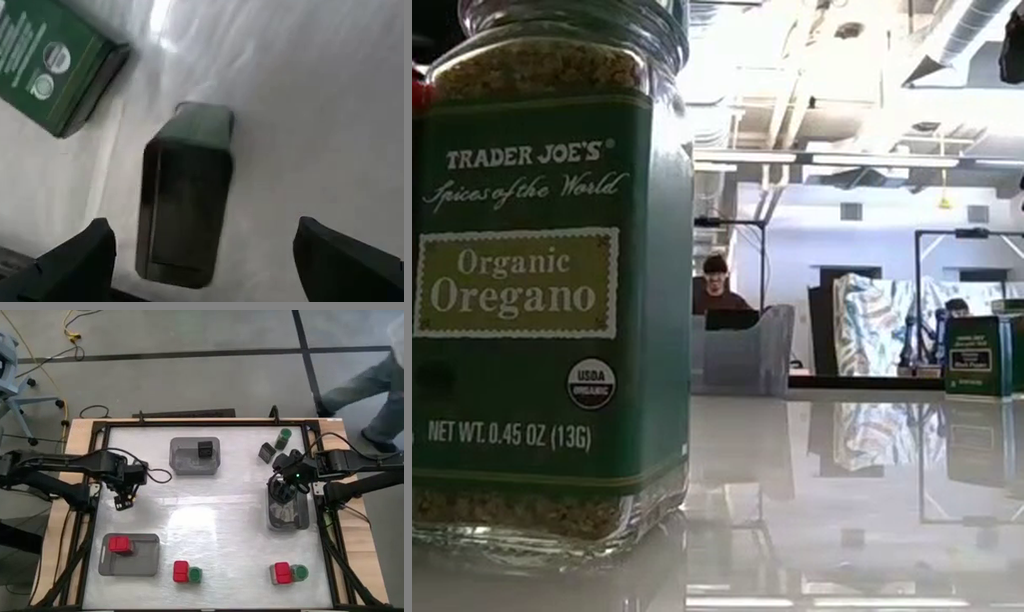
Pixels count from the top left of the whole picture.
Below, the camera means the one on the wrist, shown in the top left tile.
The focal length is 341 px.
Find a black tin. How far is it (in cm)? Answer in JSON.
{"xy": [185, 196], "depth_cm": 12.1}
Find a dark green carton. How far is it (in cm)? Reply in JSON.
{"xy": [23, 52], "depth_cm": 16.8}
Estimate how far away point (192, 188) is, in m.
0.120
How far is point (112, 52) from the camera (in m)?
0.168
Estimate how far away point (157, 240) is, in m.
0.130
